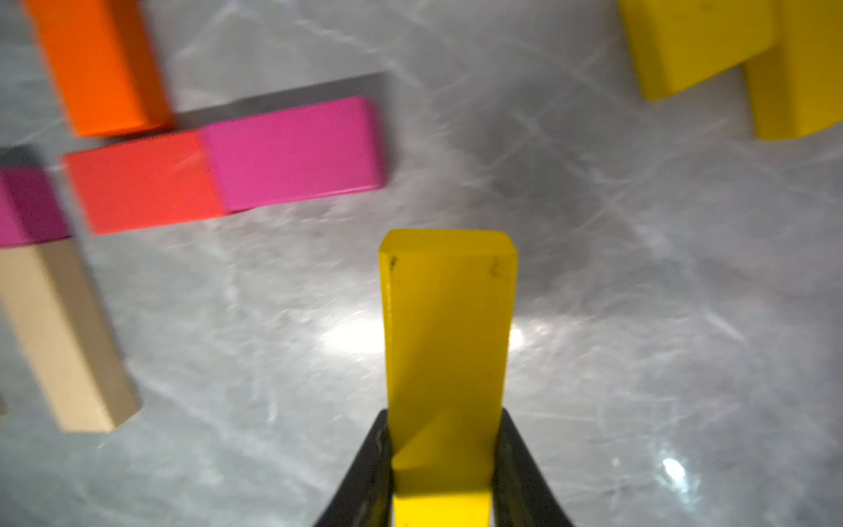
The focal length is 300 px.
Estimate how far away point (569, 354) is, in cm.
12.8
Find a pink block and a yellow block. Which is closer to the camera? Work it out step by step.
Pink block: pixel (297, 154), depth: about 10.3 cm
Yellow block: pixel (449, 273), depth: about 6.4 cm
Compare the depths: 6.4 < 10.3
Closer: yellow block
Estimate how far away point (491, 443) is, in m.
0.078
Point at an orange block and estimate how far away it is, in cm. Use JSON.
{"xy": [145, 183], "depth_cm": 11.1}
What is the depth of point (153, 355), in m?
0.150
